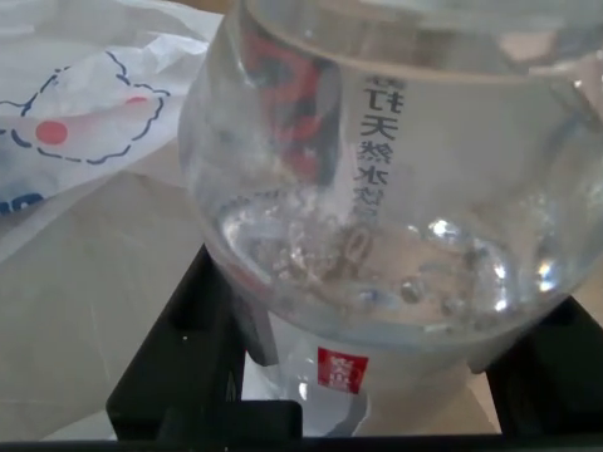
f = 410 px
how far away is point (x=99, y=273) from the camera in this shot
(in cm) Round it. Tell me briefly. Looks like 22 cm.
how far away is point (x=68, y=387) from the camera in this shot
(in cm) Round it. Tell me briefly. Looks like 19 cm.
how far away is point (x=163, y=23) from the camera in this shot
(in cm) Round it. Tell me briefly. Looks like 23 cm.
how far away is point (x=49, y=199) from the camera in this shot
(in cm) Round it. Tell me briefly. Looks like 22 cm.
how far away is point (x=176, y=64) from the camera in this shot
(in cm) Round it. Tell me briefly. Looks like 24 cm.
